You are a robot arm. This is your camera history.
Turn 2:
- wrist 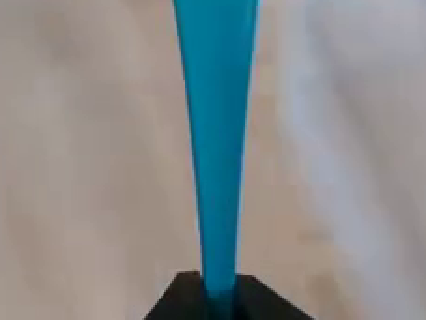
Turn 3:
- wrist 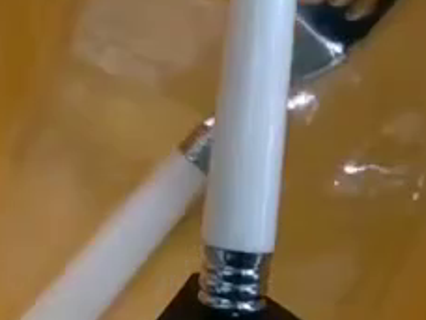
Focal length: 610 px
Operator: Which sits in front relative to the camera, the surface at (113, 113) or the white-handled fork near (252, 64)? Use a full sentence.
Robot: Of the surface at (113, 113) and the white-handled fork near (252, 64), nearest the camera position is the white-handled fork near (252, 64).
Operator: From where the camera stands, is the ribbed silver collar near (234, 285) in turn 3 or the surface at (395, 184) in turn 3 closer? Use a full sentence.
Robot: Of the two, the ribbed silver collar near (234, 285) in turn 3 and the surface at (395, 184) in turn 3, the one nearest the camera is the ribbed silver collar near (234, 285) in turn 3.
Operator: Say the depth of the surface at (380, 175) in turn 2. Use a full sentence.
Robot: The surface at (380, 175) in turn 2 has a depth from the camera of 27 cm.
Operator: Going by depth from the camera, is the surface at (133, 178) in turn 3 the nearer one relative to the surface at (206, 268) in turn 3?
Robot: No
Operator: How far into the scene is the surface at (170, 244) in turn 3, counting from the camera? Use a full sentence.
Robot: The camera is separated from the surface at (170, 244) in turn 3 by 17 cm.
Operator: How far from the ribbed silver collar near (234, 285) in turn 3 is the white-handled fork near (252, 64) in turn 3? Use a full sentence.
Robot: The white-handled fork near (252, 64) in turn 3 and the ribbed silver collar near (234, 285) in turn 3 sit about 3 cm from each other.
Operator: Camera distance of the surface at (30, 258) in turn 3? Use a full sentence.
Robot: From the look of it, the surface at (30, 258) in turn 3 is 17 cm from the camera.
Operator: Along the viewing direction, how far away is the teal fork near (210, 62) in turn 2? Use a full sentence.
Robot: The camera sees the teal fork near (210, 62) in turn 2 at a depth of 8 cm.
